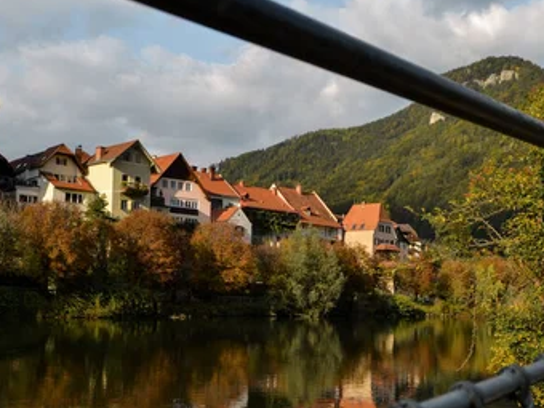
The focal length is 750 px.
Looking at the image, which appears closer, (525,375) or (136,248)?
(525,375)

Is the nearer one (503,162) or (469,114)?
(469,114)

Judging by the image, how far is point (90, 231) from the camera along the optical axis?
4518 cm

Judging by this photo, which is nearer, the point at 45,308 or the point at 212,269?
the point at 45,308

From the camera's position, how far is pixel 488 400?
98cm

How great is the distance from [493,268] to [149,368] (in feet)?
39.7

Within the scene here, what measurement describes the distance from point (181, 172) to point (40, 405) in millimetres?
44207

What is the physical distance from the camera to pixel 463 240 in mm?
13803

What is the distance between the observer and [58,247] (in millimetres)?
42626

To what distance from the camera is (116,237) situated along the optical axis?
4641 centimetres

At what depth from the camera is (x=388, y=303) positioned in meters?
56.2

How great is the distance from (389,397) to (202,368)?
7.23m

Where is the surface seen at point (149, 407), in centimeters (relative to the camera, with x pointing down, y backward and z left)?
(522, -1896, 314)

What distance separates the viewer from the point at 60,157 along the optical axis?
180 ft

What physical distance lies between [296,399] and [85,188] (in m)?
37.7

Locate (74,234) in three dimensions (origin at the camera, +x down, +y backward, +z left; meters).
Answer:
(1.80, -43.86, 11.59)

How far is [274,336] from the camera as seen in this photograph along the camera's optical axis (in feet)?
124

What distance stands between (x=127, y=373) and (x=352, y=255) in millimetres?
35068

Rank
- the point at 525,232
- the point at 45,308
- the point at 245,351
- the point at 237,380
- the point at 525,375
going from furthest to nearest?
1. the point at 45,308
2. the point at 245,351
3. the point at 237,380
4. the point at 525,232
5. the point at 525,375

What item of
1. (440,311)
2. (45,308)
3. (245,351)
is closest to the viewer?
(245,351)

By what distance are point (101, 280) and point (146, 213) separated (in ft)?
19.6

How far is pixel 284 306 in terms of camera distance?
50294 millimetres

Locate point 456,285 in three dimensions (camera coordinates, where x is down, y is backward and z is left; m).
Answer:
(6.29, -57.43, -14.21)
